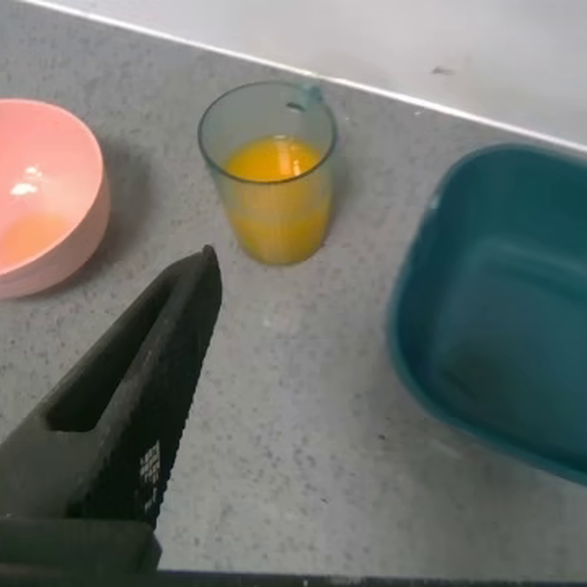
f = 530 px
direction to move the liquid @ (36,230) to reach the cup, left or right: right
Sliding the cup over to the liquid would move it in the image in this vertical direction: down.
